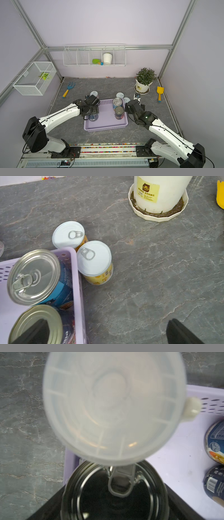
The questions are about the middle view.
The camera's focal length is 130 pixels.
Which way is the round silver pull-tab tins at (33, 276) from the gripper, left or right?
left

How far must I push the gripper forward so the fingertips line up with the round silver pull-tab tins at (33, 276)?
roughly 102 mm

